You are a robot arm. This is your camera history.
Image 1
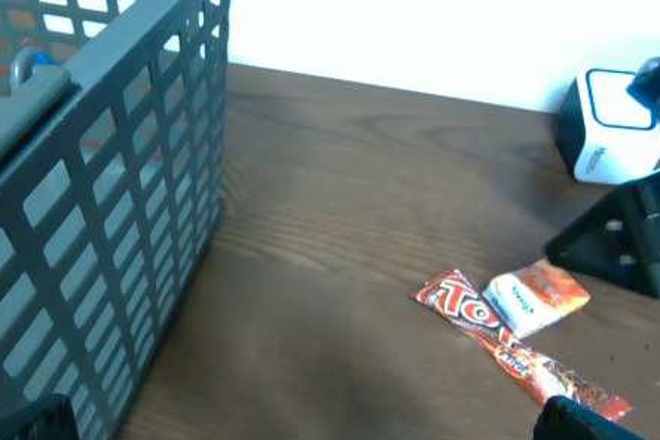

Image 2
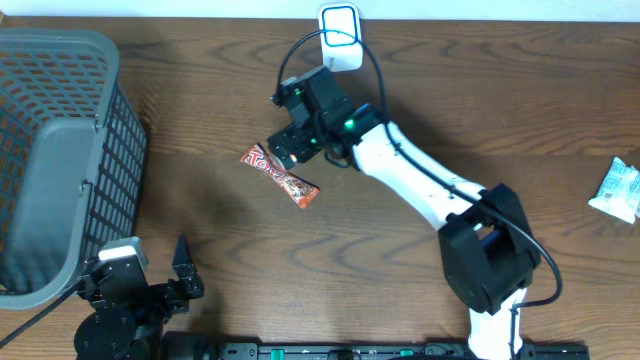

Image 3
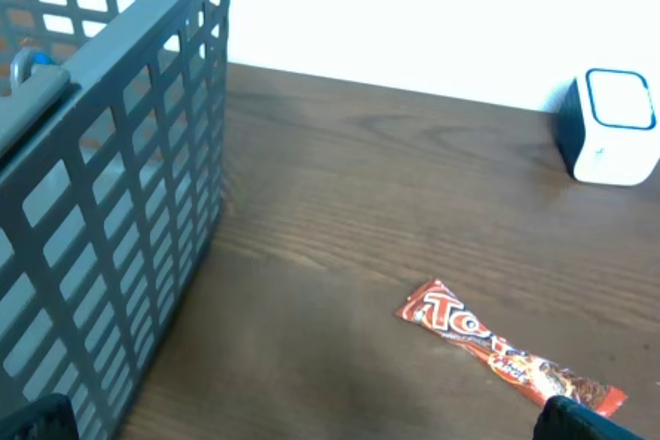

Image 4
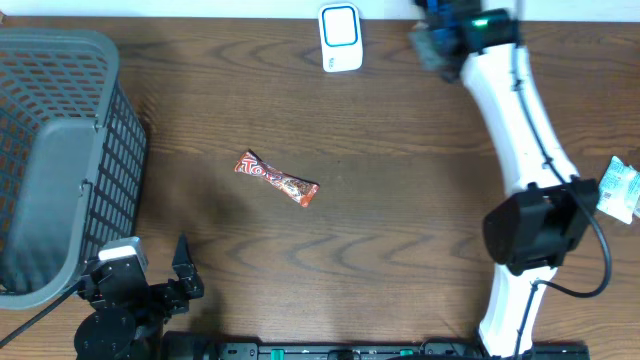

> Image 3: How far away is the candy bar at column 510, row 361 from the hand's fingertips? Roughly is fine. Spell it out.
three hundred fifty-three millimetres
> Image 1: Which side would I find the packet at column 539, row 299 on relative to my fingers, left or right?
right
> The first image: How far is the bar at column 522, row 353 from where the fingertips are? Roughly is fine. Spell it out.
three hundred forty-three millimetres
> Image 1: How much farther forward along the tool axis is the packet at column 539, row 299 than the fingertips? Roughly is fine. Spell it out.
two hundred seventy-five millimetres
